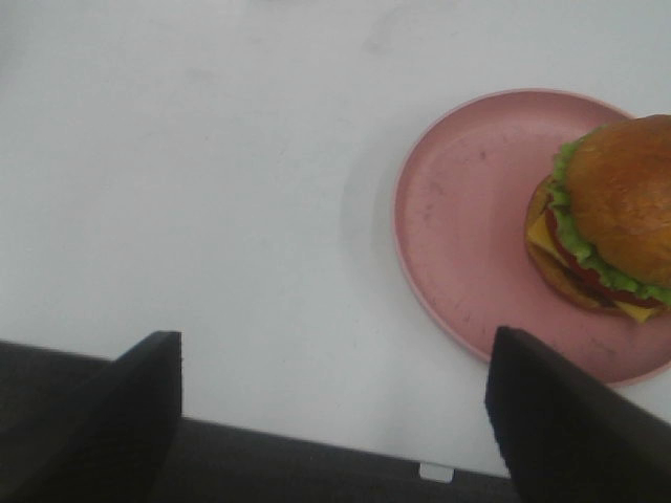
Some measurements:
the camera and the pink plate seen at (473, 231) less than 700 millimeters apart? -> yes
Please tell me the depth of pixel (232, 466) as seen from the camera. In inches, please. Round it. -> approximately 12 inches
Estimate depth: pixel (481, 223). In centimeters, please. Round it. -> approximately 36 centimeters
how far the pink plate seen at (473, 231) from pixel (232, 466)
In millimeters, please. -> approximately 211 millimeters
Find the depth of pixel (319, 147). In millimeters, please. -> approximately 390 millimeters
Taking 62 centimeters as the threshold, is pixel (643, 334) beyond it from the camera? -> no
